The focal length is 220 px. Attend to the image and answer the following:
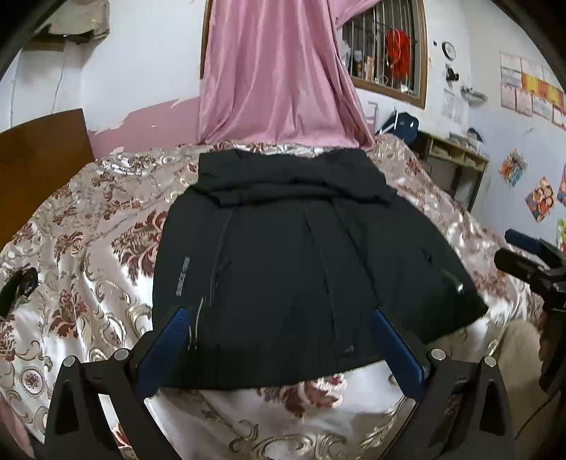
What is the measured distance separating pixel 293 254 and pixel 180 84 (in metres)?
1.217

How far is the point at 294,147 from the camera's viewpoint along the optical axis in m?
0.972

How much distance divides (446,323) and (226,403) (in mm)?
268

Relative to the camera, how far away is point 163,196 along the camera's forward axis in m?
0.373

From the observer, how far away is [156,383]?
0.214ft

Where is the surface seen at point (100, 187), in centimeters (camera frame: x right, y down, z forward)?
(-76.7, -26.0, 67.7)

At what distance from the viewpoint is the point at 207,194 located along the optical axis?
1.159 ft

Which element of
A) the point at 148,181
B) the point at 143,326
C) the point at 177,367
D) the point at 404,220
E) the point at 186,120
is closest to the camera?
the point at 177,367

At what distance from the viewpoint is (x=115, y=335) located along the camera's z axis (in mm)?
186

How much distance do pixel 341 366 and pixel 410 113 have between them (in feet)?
5.739

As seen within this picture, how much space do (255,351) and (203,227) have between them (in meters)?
0.173

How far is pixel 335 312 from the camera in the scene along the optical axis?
8.37 inches

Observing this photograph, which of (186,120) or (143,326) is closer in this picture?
(143,326)

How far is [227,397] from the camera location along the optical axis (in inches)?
7.08

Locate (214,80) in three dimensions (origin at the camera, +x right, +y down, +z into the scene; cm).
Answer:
(-31.5, -80.8, 79.7)

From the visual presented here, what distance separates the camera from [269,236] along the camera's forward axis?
0.893ft

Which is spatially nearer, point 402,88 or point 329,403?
point 329,403

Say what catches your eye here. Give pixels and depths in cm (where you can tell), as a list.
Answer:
- large black jacket [289,254]: 25.5 cm
- shiny floral cover [88,247]
- pink curtain [279,78]: 88.8 cm
